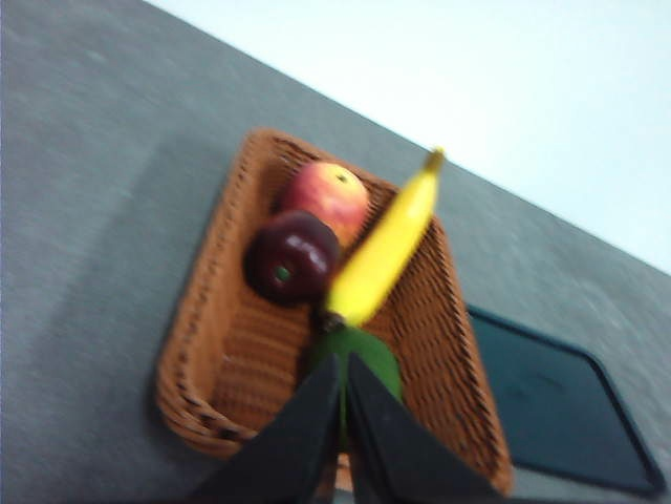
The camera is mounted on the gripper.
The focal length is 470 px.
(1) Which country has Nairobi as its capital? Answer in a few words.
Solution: Kenya, in East Africa
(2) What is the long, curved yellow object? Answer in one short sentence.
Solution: It is a banana.
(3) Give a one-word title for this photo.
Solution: Fruit
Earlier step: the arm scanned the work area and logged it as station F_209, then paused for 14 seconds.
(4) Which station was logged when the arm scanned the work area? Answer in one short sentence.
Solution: The station was logged as F_209.
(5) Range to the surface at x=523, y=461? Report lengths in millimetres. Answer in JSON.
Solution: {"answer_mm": 365}
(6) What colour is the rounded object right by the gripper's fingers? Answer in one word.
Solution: Green
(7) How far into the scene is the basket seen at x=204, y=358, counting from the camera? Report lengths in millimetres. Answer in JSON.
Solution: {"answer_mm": 244}
